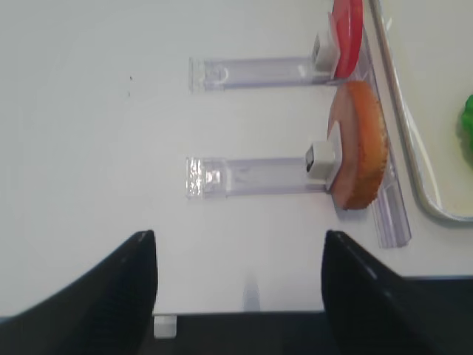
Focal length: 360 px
Query: How far ahead of the fingertips is the slice at x=355, y=107, measured along the gripper's pointing direction? Use a full sentence.
Result: Along the gripper's pointing direction, the slice at x=355, y=107 lies ahead of the fingertips by 0.138 m.
Query: Left or right of the claw is the slice at x=355, y=107? Use a full sentence.
Result: With the gripper as reference, the slice at x=355, y=107 sits to the right.
Query: Find how much the slice at x=355, y=107 is above or below the end effector axis, per the wrist camera. Use a full sentence.
Result: The end-effector-frame vertical offset from the gripper line to the slice at x=355, y=107 comes out to 0.014 m up.
